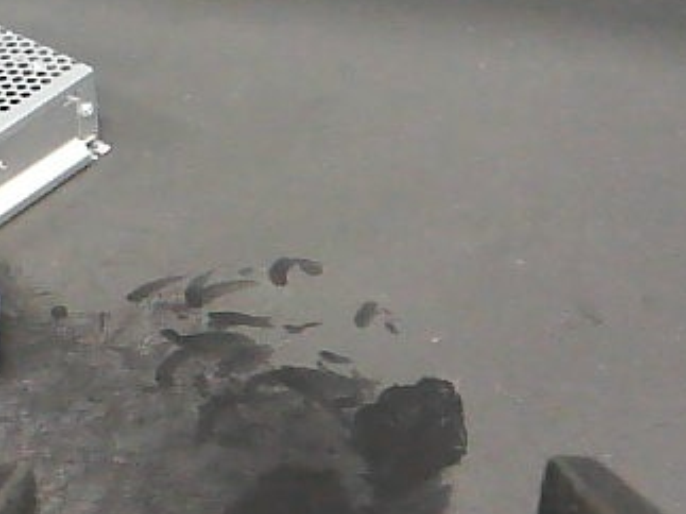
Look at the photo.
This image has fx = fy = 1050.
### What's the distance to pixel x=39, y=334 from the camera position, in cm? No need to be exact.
38 centimetres

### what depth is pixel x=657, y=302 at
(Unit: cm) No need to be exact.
43 centimetres

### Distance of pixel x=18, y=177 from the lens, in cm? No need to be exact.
43 centimetres

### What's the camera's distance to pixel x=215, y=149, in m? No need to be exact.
0.47 metres

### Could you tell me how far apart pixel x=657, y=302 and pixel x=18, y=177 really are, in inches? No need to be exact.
10 inches

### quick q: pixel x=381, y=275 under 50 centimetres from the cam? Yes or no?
Yes

